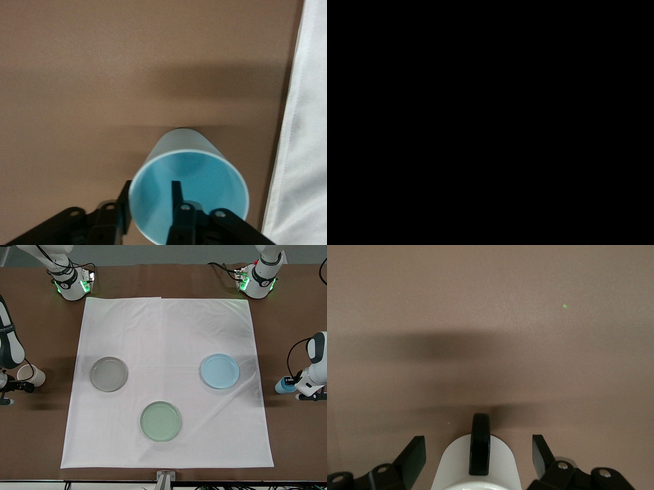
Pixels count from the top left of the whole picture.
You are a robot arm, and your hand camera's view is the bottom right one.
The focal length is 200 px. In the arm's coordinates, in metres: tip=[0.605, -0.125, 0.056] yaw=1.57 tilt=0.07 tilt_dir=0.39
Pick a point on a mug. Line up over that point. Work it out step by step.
Mug: at (455, 465)
Where the gripper would land: (479, 436)
Offset right in the picture ≈ -0.023 m
Offset up in the picture ≈ -0.033 m
Picture right, in the arm's axes = (cos(yaw), sin(yaw)) = (cos(1.57), sin(1.57)) = (0.001, 1.000)
Picture up, in the arm's axes = (-sin(yaw), cos(yaw)) = (-1.000, 0.001)
Move = offset right × picture right + offset up × picture up = -0.023 × (0.001, 1.000) + (-0.033) × (-1.000, 0.001) = (0.033, -0.023) m
Target = tip + move = (0.605, -0.125) + (0.033, -0.023) = (0.638, -0.148) m
Distance to move = √(0.033² + (-0.023)²) = 0.040 m
Lined up to begin with (within 0.02 m)? 0.040 ≥ 0.02, so no
